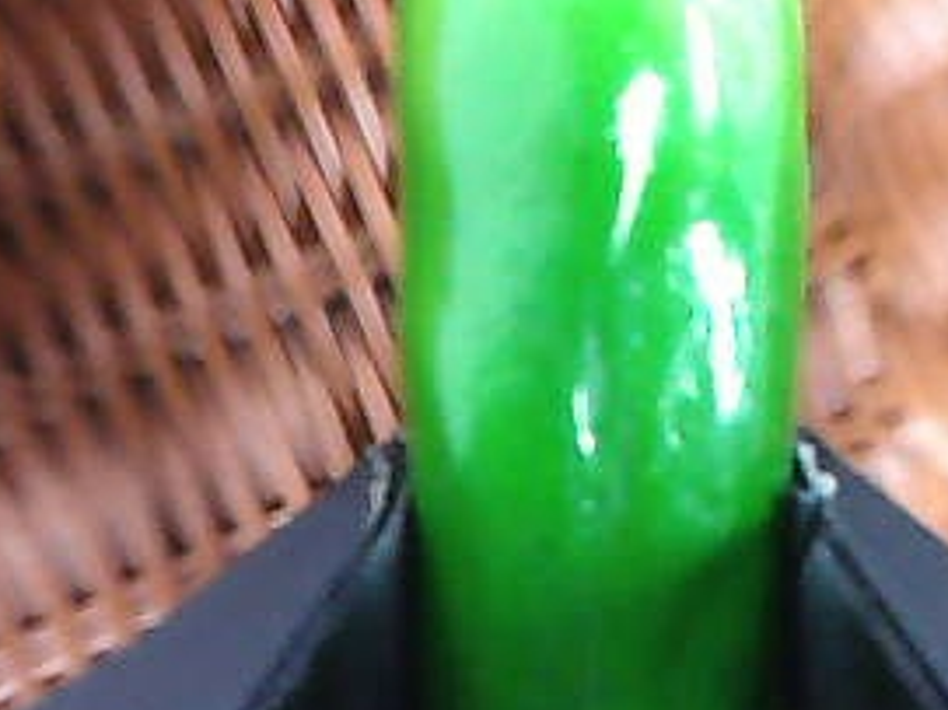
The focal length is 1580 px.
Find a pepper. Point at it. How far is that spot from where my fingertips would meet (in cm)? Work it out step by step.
Where the fingertips would meet: pixel (599, 487), depth ≈ 13.3 cm
Pepper: pixel (599, 96), depth ≈ 10.0 cm
Forward = object depth - fingertip depth = 10.0 - 13.3 = -3.3 cm
Right of the fingertips ≈ 0.0 cm
Down from the fingertips ≈ -3.1 cm
Total distance = √(forward² + right² + down²) = √((-3.3)² + 0.0² + (-3.1)²) = 4.5 cm
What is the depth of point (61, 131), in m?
0.176
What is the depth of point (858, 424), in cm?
18.0
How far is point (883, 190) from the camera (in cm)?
17.7
